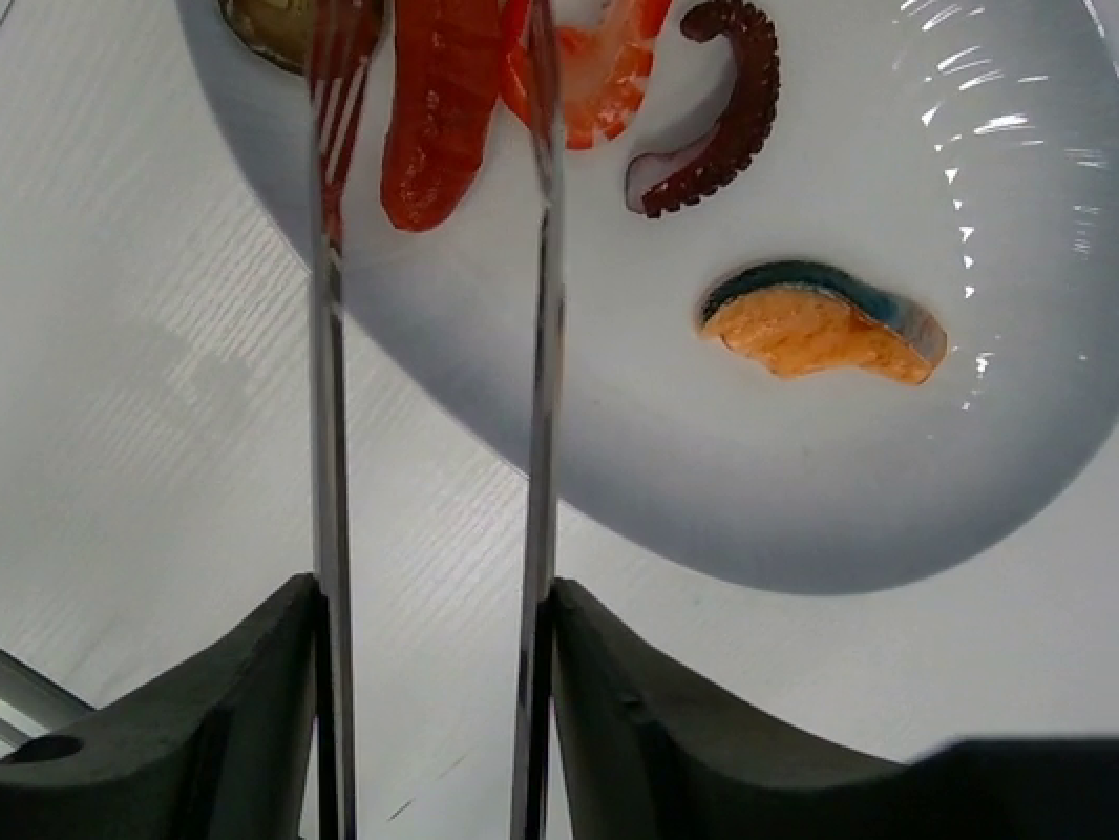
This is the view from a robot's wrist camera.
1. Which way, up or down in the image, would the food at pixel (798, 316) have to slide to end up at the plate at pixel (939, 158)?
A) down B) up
B
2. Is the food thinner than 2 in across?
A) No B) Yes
B
